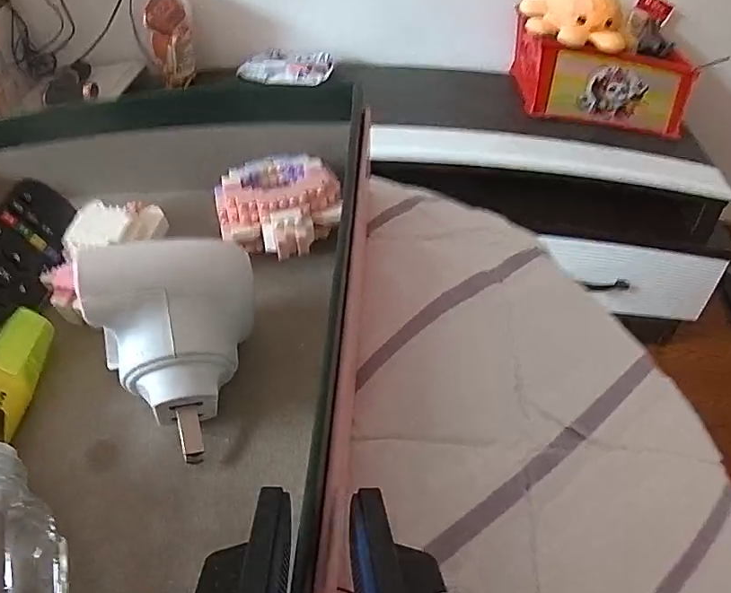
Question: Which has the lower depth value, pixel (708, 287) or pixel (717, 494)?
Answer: pixel (717, 494)

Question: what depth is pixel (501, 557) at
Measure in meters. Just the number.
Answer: 0.146

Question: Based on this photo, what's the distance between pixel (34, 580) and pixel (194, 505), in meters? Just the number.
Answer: 0.055

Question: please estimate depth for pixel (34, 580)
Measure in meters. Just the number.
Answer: 0.119

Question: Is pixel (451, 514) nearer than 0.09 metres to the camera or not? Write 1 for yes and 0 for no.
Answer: 0

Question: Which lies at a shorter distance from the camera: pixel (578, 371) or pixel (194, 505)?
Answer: pixel (194, 505)

